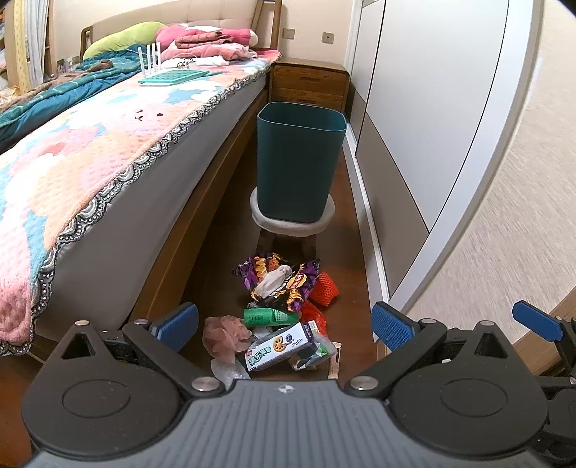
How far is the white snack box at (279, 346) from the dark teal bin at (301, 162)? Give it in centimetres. 44.6 centimetres
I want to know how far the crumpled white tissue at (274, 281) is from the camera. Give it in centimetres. 70.4 centimetres
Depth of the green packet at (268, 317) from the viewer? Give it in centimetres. 62.3 centimetres
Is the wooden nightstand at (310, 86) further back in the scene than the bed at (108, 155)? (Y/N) Y
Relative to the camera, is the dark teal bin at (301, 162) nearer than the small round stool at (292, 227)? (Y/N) Y
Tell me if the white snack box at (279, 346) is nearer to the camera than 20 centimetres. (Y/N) N
